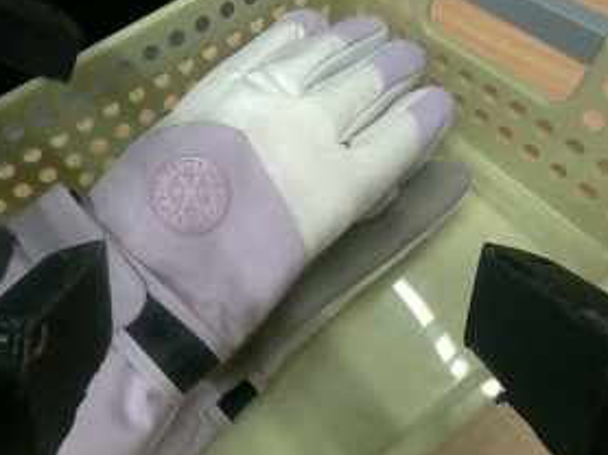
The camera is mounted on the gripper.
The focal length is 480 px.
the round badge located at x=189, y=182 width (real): 3 centimeters
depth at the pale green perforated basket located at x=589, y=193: 21 centimeters
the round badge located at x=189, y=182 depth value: 18 centimeters
